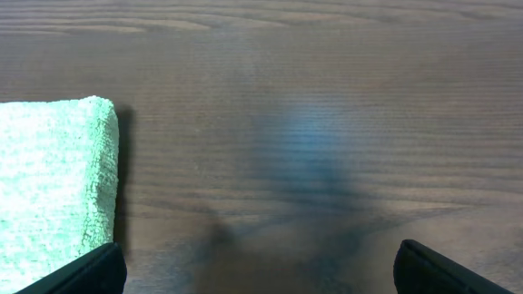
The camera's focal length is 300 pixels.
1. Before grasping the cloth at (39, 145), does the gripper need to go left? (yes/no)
yes
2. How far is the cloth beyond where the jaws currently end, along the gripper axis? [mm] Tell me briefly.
Estimated 82 mm.
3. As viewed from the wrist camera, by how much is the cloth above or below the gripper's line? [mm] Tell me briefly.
Nudge it 1 mm up.
